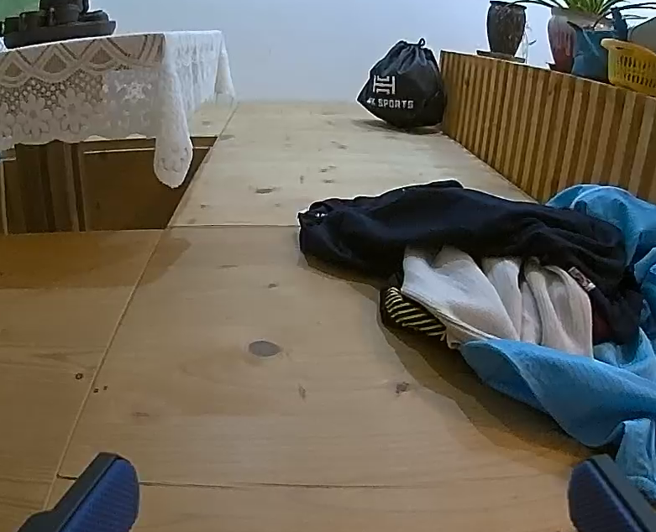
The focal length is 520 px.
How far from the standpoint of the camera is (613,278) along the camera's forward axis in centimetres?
50.4

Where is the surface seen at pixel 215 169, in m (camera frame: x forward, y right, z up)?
(1.050, -0.235, 0.204)

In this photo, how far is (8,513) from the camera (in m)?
0.278

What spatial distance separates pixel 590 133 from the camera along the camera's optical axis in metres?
0.794

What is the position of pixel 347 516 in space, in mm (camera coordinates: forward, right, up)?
(310, 11, -164)

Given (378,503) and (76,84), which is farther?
(76,84)

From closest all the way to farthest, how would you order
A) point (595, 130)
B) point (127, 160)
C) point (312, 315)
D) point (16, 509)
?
point (16, 509) < point (312, 315) < point (595, 130) < point (127, 160)

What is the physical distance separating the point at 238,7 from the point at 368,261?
1.575 m

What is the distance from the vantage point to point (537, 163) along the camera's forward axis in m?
1.001

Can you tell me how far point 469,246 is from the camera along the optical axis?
548 mm

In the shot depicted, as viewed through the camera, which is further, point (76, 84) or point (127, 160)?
point (127, 160)

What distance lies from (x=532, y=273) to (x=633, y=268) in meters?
0.160

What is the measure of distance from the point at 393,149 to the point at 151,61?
77.7cm

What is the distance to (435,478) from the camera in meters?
0.344

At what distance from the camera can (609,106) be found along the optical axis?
0.730 meters

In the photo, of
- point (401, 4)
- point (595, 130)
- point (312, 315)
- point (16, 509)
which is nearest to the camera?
point (16, 509)

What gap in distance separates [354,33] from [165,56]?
1.402 metres

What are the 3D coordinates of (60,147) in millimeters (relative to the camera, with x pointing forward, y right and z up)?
(952, -555, 254)

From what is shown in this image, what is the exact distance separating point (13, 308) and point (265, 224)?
0.387 metres

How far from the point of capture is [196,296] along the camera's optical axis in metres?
0.568

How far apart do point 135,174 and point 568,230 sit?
1101 millimetres

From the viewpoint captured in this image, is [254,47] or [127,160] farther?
[254,47]

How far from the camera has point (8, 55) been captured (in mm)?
597
